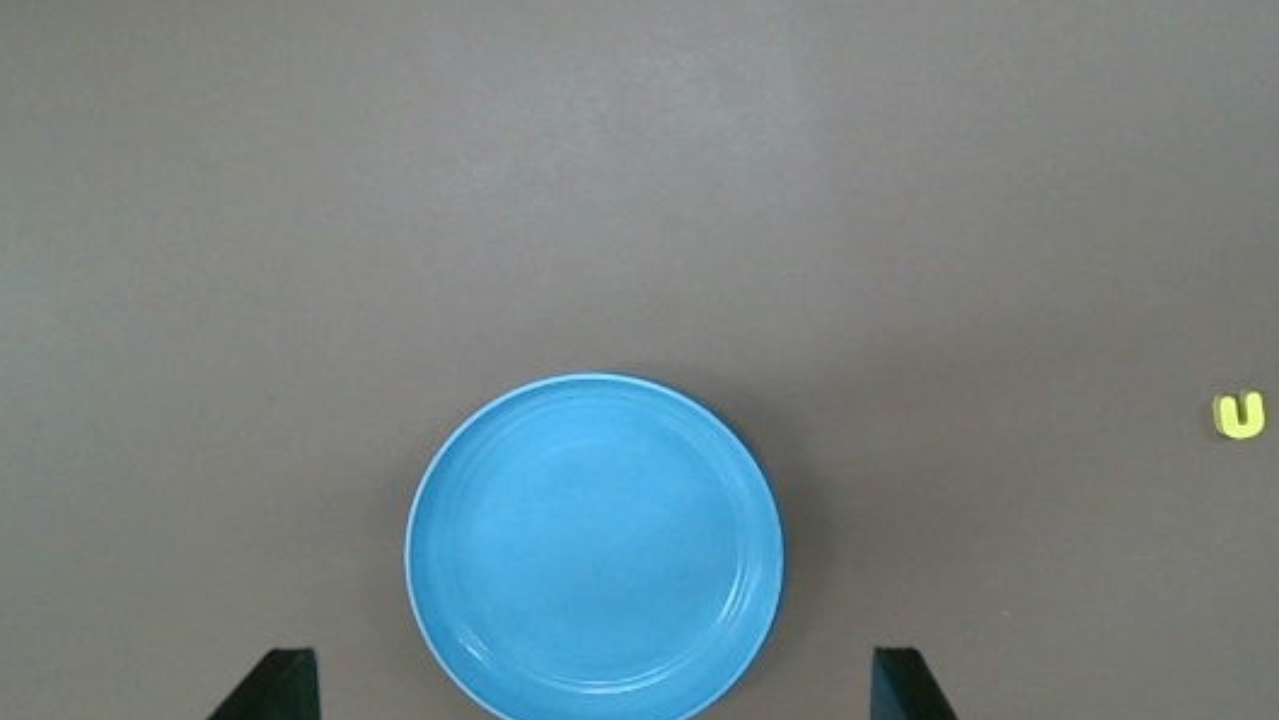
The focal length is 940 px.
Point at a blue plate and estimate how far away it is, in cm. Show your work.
Pixel: (593, 554)
Endpoints: (407, 558), (782, 558)
Span in the image = 782 - 407 = 375 px
True span ≈ 19.8 cm
Depth = focal length · true span / span in the image = 940 · 19.8 / 375 = 49.6 cm
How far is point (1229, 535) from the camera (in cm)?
51.4
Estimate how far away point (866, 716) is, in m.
0.522
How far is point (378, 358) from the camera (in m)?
0.508
